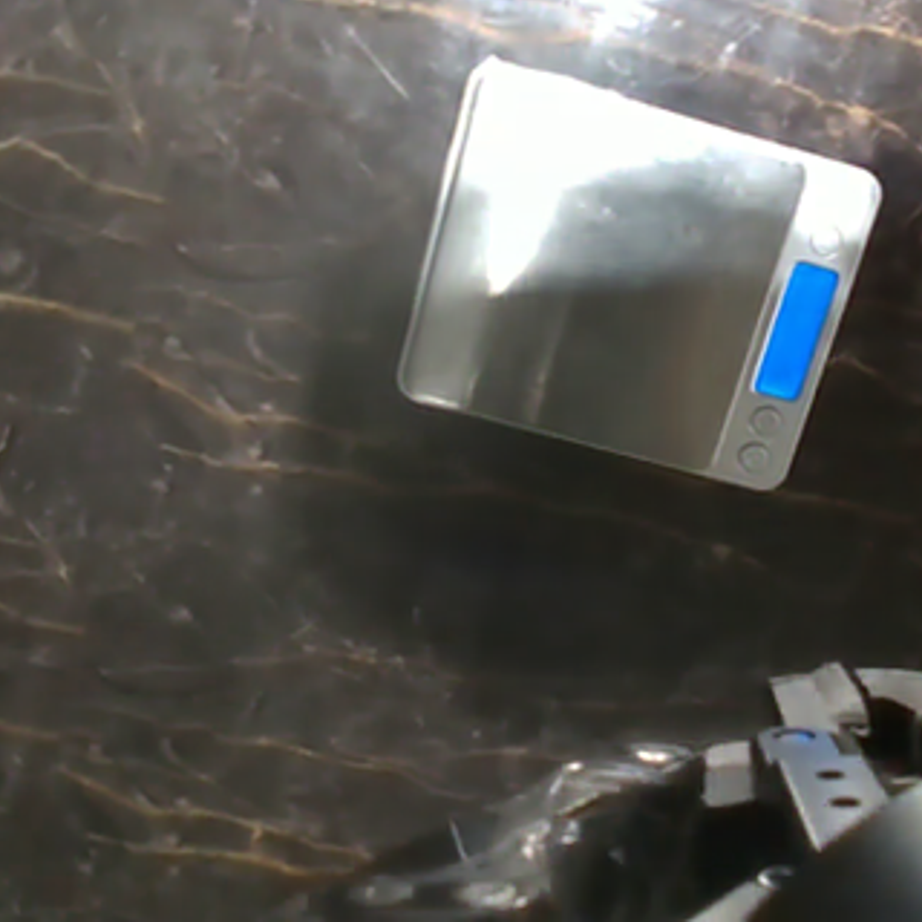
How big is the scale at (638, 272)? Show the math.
True size ≈ 12.9 cm
Edges: (432, 223), (836, 330)
Apparent size = √((836 - 432)² + (330 - 223)²) = 418 px
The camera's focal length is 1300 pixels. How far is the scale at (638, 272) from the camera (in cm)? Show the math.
Distance from the camera = focal length × true size / apparent size = 1300 × 12.9 / 418 = 40.1 cm
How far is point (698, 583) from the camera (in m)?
0.43
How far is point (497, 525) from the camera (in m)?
0.43
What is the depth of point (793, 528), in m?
0.43
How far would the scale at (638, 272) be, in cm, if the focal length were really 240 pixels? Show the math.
Distance from the camera = focal length × true size / apparent size = 240 × 12.9 / 418 = 7.4 cm
